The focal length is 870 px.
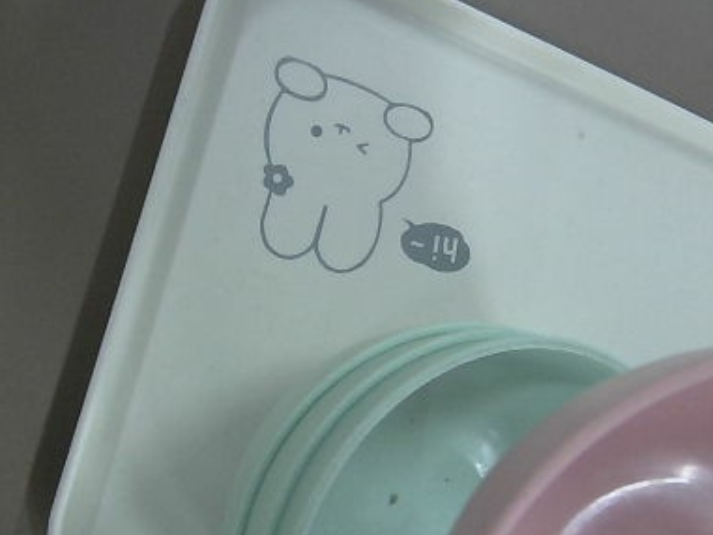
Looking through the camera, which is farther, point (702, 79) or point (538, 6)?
point (702, 79)

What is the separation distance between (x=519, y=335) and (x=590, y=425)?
0.421 feet

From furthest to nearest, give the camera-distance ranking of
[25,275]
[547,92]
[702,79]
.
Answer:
[702,79], [547,92], [25,275]

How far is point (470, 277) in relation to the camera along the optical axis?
1.021 ft

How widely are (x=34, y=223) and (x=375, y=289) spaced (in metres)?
0.111

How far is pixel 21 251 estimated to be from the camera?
24.8 cm

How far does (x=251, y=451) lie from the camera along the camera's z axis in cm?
27.3

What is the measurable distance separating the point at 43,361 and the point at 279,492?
0.079 m

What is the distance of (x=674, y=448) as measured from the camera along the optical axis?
7.94 inches

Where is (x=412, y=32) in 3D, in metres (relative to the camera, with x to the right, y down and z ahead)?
(0.019, -0.079, 0.293)

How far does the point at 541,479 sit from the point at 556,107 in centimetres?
17.3

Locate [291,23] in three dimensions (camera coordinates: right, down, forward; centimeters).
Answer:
(-2.1, -7.7, 27.5)

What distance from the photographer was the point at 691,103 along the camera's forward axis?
350mm

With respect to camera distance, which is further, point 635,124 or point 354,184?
point 635,124

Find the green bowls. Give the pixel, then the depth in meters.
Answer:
(356, 532), 0.259 meters

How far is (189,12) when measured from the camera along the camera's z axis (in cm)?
26.3

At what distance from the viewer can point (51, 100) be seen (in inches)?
9.77

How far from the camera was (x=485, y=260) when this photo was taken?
1.027 feet
